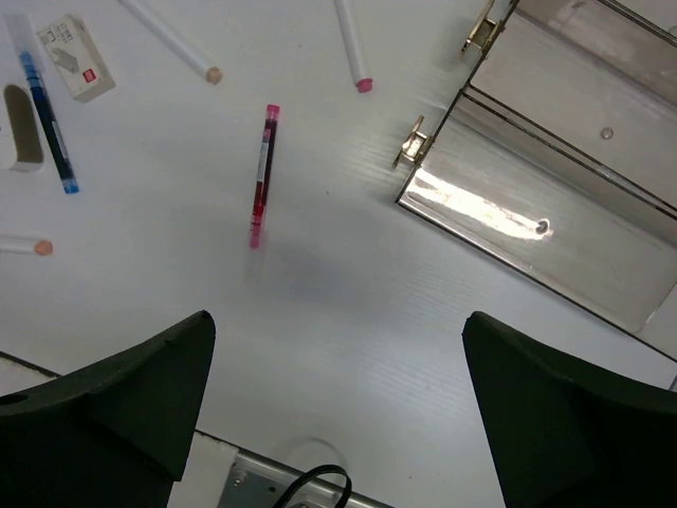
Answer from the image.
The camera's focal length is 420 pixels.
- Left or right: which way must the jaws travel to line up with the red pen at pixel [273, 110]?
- left
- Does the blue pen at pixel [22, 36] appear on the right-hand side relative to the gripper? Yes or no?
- no
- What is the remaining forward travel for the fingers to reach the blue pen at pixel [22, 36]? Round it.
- 11 inches
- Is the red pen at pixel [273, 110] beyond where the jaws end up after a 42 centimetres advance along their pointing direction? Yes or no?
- no
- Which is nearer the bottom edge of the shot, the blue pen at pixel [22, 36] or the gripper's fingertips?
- the gripper's fingertips
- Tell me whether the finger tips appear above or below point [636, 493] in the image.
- above
